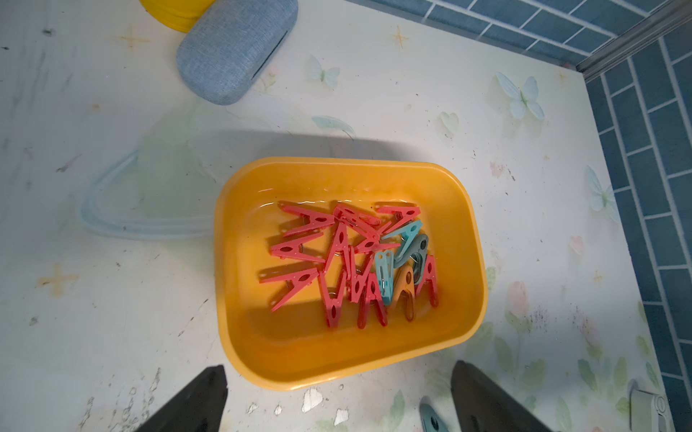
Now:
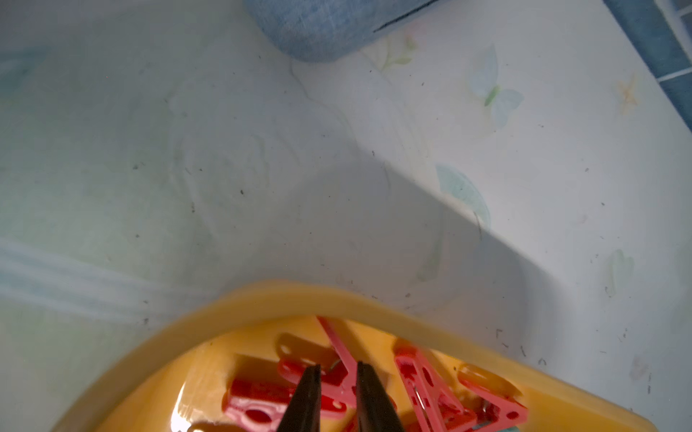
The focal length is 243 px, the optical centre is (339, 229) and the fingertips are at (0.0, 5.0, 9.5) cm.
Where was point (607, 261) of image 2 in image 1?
[437, 120]
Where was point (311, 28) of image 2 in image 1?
[227, 90]
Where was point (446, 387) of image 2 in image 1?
[370, 216]
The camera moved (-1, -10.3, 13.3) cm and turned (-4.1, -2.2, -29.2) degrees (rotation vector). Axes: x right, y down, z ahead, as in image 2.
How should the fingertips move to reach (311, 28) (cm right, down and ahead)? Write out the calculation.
Same point in image 1: (227, 90)
Lens distortion: small, but non-square pixels can throw off triangulation
Depth ~ 8.6 cm
Right of the camera ~ -1.0 cm
Down from the camera ~ -6.7 cm
Offset = (right, down, depth) - fingertips = (-1.0, -6.7, 8.6) - (0.0, 5.0, 9.5) = (-1.0, -11.7, -0.9) cm
Between the fingers? no
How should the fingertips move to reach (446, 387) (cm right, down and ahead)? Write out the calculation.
Same point in image 1: (370, 216)
Lens distortion: small
Corrected for the turn = (370, 216) rotated by (4.1, 2.2, 29.2) degrees = (386, 218)
Parallax in y = 218 - 387 = -169 px
Pixels from centre = 218 - 229 = -11 px
Depth = (focal length * move down - pixels from centre * move ahead) / parallax = (243 * (-10.3) - (-11) * 13.3) / (-169) = (-2502.9 - (-146.3)) / (-169) = -2356.6 / (-169) = 13.9 cm
Right of the camera ~ 6.2 cm
Down from the camera ~ 8.5 cm
Offset = (right, down, depth) - fingertips = (6.2, 8.5, 13.9) - (0.0, 5.0, 9.5) = (6.2, 3.5, 4.4) cm
Between the fingers? no
